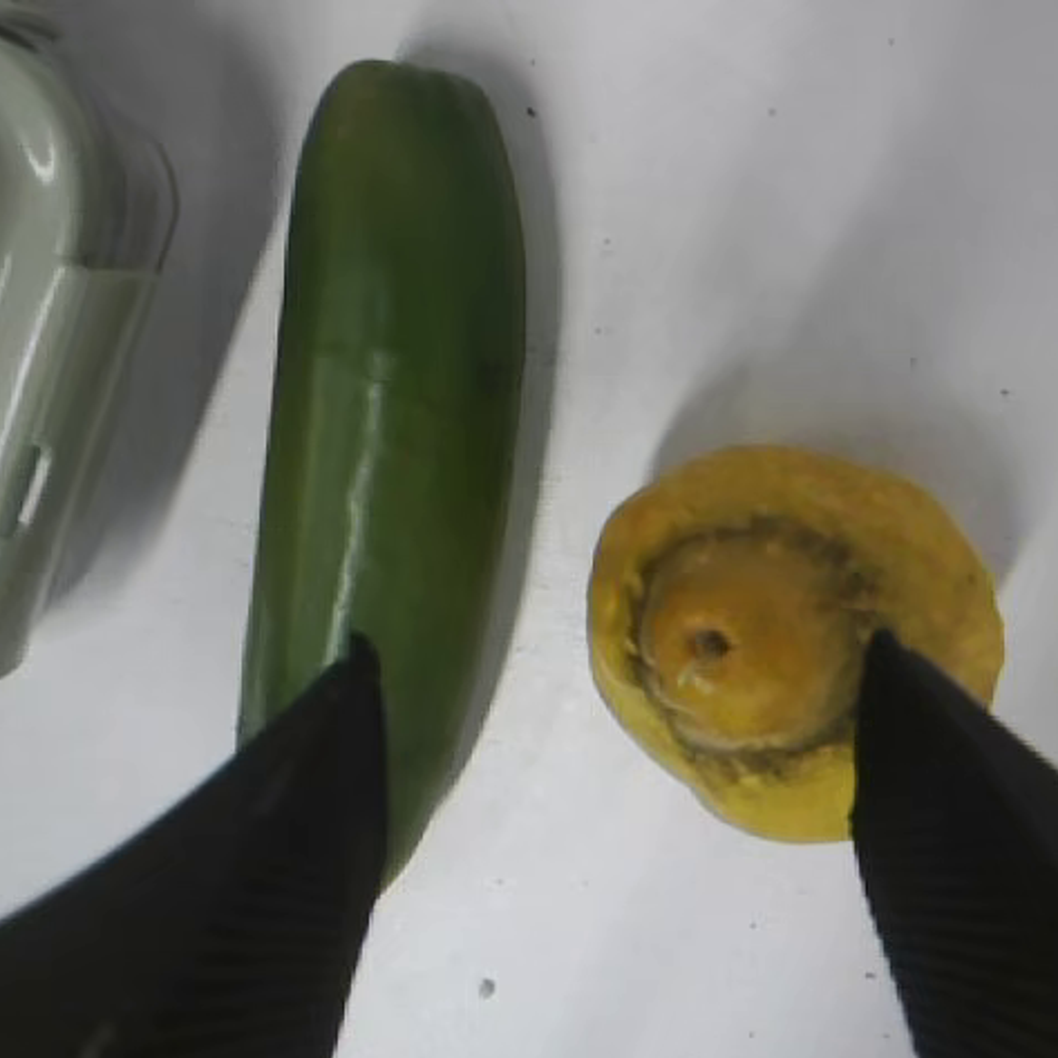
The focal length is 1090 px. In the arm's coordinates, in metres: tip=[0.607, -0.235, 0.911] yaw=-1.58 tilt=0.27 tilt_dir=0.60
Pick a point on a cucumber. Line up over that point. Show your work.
Cucumber: at (390, 403)
Going straight down, the gripper lands at: (644, 651)
Error right in the picture ≈ -0.051 m
Error up in the picture ≈ 0.027 m
Picture right, in the arm's axes = (cos(yaw), sin(yaw)) = (cos(-1.58), sin(-1.58)) = (-0.009, -1.000)
Picture up, in the arm's axes = (-sin(yaw), cos(yaw)) = (1.000, -0.009)
Move = error right × picture right + error up × picture up = -0.051 × (-0.009, -1.000) + 0.027 × (1.000, -0.009) = (0.027, 0.051) m
Goal = tip + move = (0.607, -0.235) + (0.027, 0.051) = (0.634, -0.184) m
Distance to move = √(0.027² + 0.051²) = 0.058 m
Lined up before moving (within 0.02 m)? 0.058 ≥ 0.02, so no
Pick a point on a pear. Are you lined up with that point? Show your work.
Pear: at (792, 634)
Going straight down, the gripper lands at: (644, 651)
Error right in the picture ≈ 0.019 m
Error up in the picture ≈ 0.003 m
Picture right, in the arm's axes = (cos(yaw), sin(yaw)) = (cos(-1.58), sin(-1.58)) = (-0.009, -1.000)
Picture up, in the arm's axes = (-sin(yaw), cos(yaw)) = (1.000, -0.009)
Move = error right × picture right + error up × picture up = 0.019 × (-0.009, -1.000) + 0.003 × (1.000, -0.009) = (0.003, -0.019) m
Goal = tip + move = (0.607, -0.235) + (0.003, -0.019) = (0.610, -0.254) m
Distance to move = √(0.003² + (-0.019)²) = 0.019 m
Lined up (within 0.02 m)? 0.019 < 0.02, so yes
